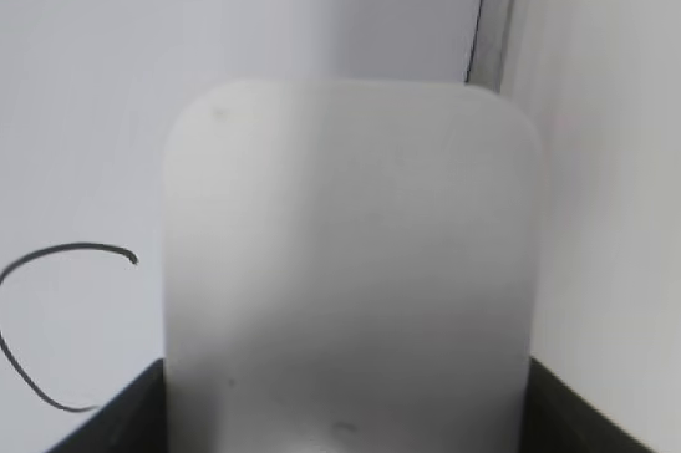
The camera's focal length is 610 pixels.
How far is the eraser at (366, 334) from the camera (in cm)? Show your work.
Physical size ~ 5.9 cm
Endpoints: (166, 334), (529, 334)
Size in the image = 529 - 166 = 363 px
Distance = focal length * physical size / size in the image = 610 * 5.9 / 363 = 9.9 cm
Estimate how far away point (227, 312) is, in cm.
9.9
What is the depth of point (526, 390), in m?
0.103
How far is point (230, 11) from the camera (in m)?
0.250
